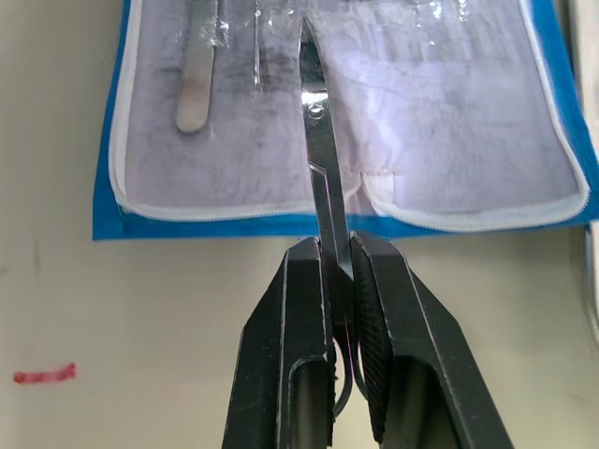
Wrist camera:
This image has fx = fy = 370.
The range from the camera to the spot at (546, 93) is 6.3 in.
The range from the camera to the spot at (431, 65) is 6.3 in.
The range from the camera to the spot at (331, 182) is 4.0 in.
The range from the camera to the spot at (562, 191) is 6.0 in.
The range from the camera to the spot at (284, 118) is 6.0 in.
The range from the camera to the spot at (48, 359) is 5.7 in.
